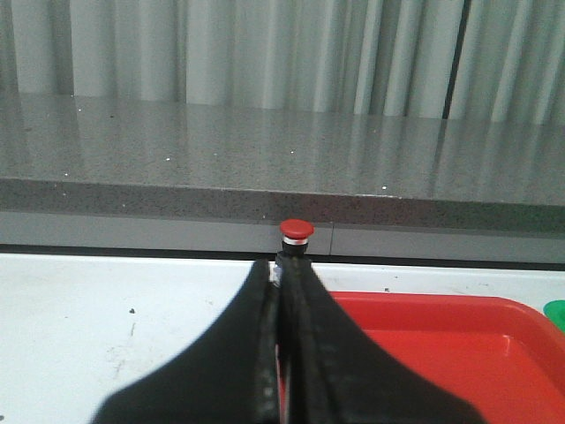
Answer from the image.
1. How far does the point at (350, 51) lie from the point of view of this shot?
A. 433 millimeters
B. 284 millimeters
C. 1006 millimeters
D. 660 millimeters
C
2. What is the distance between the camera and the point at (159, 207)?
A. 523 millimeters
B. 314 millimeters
A
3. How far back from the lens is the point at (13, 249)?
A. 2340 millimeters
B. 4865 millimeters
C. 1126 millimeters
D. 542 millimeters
D
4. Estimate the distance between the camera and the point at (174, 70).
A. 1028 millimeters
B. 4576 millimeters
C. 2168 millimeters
A
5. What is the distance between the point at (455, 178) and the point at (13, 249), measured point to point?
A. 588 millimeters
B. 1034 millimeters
A
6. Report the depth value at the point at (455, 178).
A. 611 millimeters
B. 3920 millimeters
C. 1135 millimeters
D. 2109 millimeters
A
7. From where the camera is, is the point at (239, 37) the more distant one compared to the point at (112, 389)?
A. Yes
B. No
A
